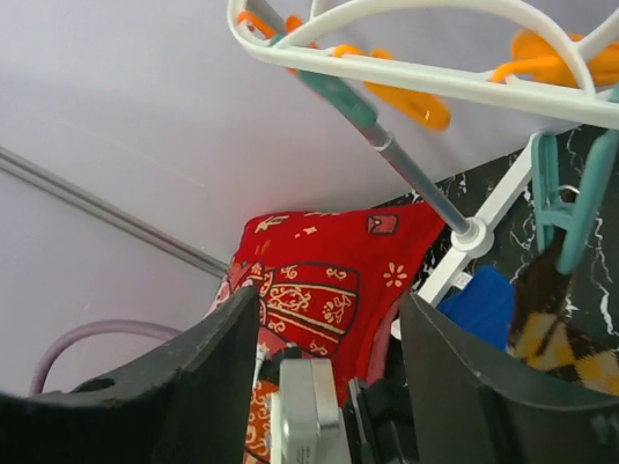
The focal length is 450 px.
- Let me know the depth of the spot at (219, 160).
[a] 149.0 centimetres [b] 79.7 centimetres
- [b]
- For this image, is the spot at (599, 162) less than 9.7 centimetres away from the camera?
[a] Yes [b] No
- [b]
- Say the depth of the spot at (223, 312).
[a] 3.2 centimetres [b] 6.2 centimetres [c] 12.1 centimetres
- [c]
